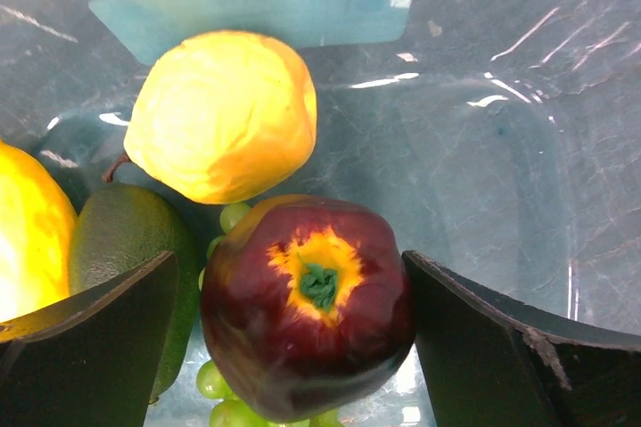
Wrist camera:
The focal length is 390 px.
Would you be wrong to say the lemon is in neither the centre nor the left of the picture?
Yes
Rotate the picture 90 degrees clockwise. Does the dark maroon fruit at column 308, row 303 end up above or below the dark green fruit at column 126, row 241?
Below
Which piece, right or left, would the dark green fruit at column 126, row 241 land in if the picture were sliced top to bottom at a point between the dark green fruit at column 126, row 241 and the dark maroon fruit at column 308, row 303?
Left
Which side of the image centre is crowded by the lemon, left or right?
Left
